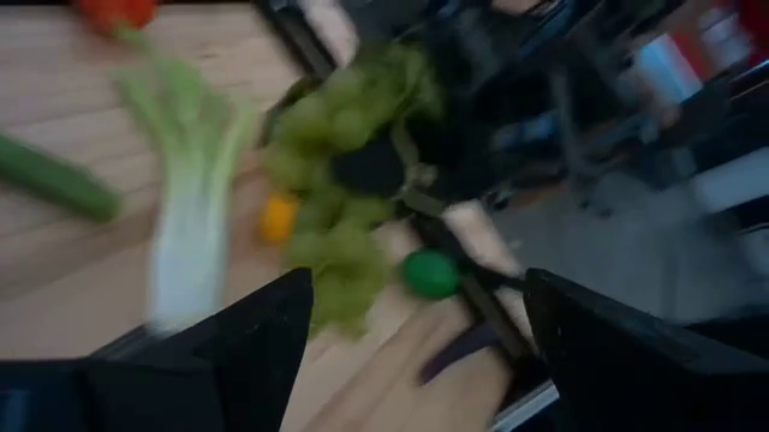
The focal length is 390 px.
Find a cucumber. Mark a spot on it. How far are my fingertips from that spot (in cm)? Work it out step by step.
Where the fingertips would meet: pixel (423, 287), depth ≈ 11.0 cm
Cucumber: pixel (60, 181), depth ≈ 32.8 cm
Forward = object depth - fingertip depth = 32.8 - 11.0 = 21.8 cm
Right of the fingertips ≈ -28.9 cm
Down from the fingertips ≈ -5.1 cm
Distance = sqrt(forward^2 + right^2 + down^2) = sqrt(21.8^2 + (-28.9)^2 + (-5.1)^2) = 36.6 cm
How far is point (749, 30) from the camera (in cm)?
238.0
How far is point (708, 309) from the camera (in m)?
4.20
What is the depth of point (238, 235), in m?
0.44
